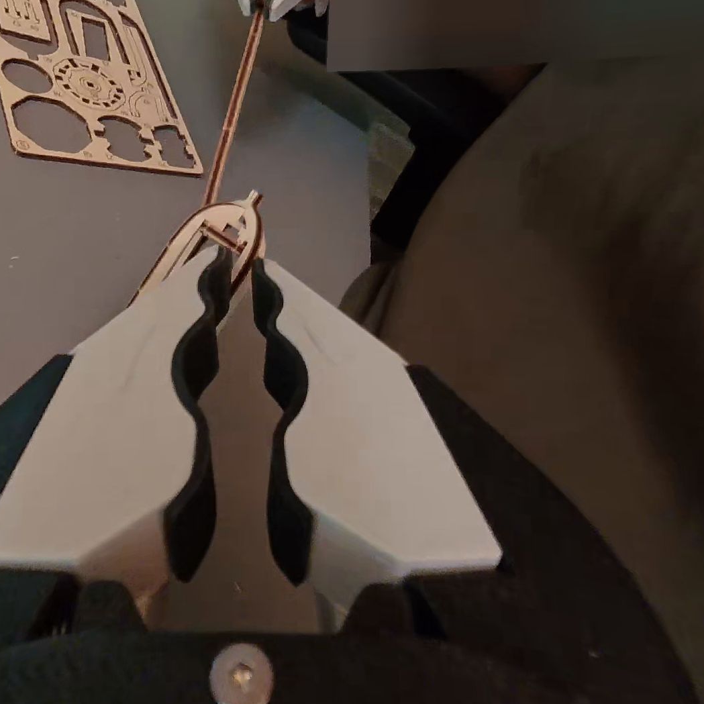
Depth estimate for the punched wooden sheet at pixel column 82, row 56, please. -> Looks like 23.9 centimetres.
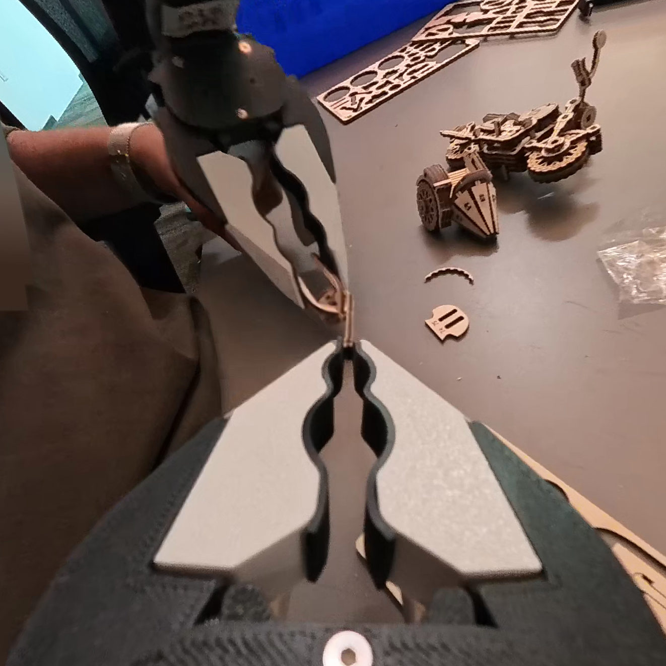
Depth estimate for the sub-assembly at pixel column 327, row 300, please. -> Looks like 25.1 centimetres.
